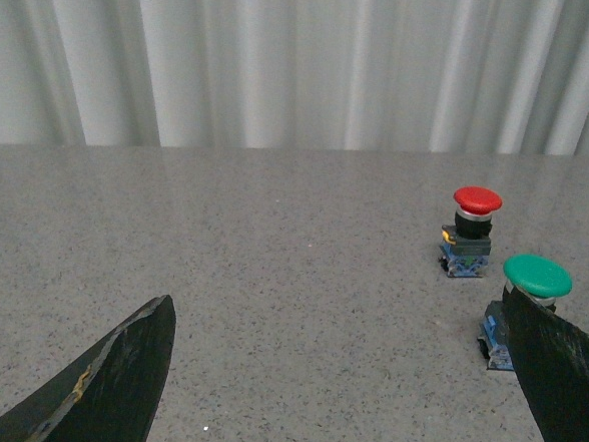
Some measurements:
[INFO] camera-to-surface at <509, 38> distance: 584 mm
[INFO] the surface at <317, 249> distance to camera: 401 mm
[INFO] sensor-to-surface at <565, 218> distance: 460 mm
